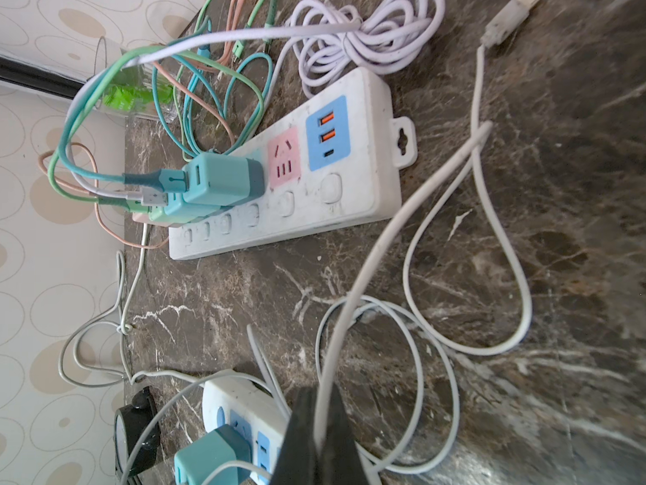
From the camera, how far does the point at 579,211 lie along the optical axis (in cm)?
11.7

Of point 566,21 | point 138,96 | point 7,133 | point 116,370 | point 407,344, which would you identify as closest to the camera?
point 566,21

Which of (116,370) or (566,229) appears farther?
(116,370)

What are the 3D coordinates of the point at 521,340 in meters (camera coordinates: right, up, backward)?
(0.090, -0.041, -0.131)

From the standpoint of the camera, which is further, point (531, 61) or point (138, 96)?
point (138, 96)

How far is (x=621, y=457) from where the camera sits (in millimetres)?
110

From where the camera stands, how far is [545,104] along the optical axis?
0.125m

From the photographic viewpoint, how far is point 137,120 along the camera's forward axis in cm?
55.2

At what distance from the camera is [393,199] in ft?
0.521

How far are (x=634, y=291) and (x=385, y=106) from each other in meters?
0.132

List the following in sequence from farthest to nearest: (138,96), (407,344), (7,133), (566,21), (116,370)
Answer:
(116,370) → (7,133) → (138,96) → (407,344) → (566,21)

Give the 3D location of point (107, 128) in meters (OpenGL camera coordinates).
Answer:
(-0.507, 0.250, -0.654)

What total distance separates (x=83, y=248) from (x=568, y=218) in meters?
0.813

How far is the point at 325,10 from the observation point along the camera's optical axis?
0.599 ft

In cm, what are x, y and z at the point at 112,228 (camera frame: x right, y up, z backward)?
(-50.1, 3.0, -66.4)

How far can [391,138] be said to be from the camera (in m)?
0.163

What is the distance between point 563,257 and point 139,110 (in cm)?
47.4

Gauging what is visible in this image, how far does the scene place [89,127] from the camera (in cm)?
62.9

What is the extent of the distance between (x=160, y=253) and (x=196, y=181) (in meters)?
0.334

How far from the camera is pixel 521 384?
13.1 centimetres

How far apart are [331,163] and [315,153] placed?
1.5cm

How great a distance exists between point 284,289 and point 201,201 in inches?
3.74

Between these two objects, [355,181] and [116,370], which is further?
[116,370]
